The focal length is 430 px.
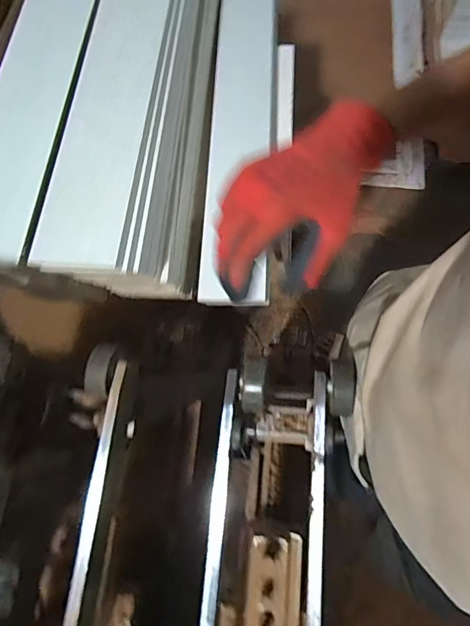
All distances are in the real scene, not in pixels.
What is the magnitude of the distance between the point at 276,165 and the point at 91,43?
0.897 ft

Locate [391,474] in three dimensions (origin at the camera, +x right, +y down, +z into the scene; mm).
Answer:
(140, 132, 405)

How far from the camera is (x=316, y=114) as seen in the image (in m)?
1.465

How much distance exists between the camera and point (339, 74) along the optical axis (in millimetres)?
1390

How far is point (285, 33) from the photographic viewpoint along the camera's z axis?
126.0 cm

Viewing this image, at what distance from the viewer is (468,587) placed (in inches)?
11.99

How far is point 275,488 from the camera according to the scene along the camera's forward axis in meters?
0.906

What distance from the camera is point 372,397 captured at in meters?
0.433

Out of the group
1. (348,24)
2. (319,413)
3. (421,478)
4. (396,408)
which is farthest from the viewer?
(348,24)

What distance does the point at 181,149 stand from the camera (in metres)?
0.515

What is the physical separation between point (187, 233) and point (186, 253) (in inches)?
0.99

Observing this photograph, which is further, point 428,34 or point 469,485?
point 428,34

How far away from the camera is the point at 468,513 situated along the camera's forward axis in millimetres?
302

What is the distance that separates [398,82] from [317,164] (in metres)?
1.380

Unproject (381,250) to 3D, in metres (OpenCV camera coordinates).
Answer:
(0.503, -0.219, 1.386)

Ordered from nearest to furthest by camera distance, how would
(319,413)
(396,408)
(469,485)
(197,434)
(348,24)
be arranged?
(469,485), (396,408), (319,413), (197,434), (348,24)

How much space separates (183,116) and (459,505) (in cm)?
47.8

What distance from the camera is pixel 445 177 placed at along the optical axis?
1.244 meters

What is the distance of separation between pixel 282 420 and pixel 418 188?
100.7 cm

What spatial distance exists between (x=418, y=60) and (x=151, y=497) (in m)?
1.458

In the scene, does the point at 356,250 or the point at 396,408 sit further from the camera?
the point at 356,250

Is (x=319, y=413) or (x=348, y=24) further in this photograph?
(x=348, y=24)

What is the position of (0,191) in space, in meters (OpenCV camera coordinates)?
(-0.212, -0.117, 0.404)
